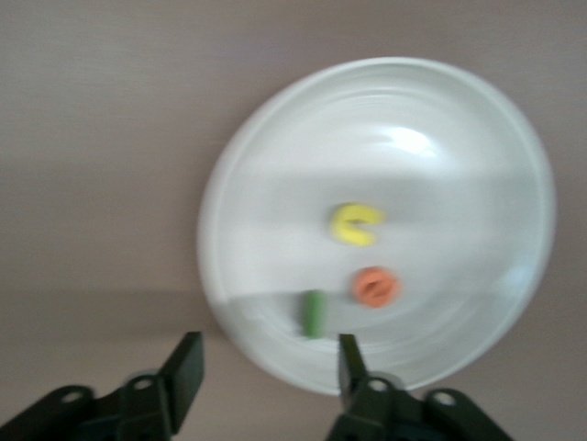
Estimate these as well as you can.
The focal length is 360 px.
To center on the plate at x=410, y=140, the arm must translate right.
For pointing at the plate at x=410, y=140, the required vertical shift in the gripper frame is up.
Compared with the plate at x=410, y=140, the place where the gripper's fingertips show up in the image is lower.
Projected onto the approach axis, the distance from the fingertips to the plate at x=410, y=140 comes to 0.053 m.
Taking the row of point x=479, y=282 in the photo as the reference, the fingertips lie below it.
